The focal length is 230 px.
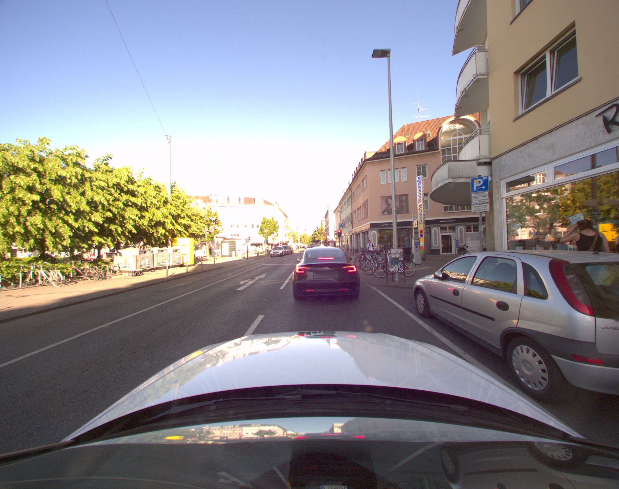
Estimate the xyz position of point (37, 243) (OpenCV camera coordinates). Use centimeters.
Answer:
(-1255, 0, 1052)

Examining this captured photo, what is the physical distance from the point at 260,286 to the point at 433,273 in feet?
20.6

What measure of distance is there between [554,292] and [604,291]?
48 centimetres

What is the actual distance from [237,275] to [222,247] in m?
26.4

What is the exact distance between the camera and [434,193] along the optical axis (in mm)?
10819

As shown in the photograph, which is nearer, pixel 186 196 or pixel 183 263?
pixel 183 263

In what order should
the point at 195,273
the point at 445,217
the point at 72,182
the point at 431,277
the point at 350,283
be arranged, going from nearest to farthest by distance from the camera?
the point at 431,277, the point at 350,283, the point at 72,182, the point at 195,273, the point at 445,217

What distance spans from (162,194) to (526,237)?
69.9 ft

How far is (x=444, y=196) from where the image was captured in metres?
11.6

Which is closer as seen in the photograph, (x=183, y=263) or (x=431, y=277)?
(x=431, y=277)

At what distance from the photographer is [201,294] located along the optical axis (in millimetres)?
7626

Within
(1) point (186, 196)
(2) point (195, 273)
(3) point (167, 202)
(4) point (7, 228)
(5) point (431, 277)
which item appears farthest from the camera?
(1) point (186, 196)

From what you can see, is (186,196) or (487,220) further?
(186,196)

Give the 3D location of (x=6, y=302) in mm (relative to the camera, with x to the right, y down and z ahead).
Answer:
(-9923, 1889, 7481)

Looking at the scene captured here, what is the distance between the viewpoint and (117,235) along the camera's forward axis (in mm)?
14327

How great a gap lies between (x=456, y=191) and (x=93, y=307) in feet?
45.6

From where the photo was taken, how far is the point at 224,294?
753cm

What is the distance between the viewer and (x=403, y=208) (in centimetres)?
2604

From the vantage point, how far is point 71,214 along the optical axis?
38.3 ft

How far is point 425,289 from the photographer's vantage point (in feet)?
15.0

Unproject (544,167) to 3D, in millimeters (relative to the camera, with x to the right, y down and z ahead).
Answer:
(6667, -2169, 6690)

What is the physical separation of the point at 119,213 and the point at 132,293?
760 centimetres

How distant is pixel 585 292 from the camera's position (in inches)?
91.3
